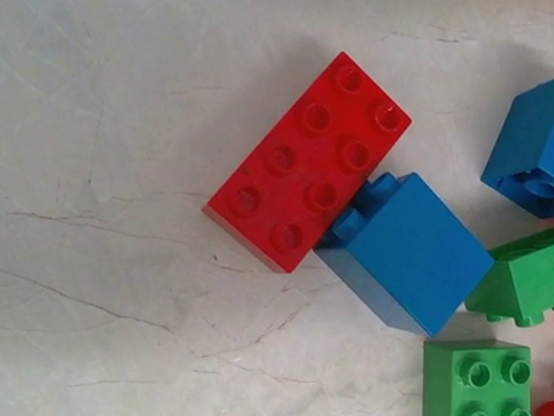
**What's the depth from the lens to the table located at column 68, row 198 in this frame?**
0.160 m

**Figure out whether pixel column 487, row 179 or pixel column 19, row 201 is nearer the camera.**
Pixel column 19, row 201

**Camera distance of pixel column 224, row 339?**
0.166 m

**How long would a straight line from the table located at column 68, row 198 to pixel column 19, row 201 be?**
0.013 m

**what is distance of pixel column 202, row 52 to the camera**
0.174 m

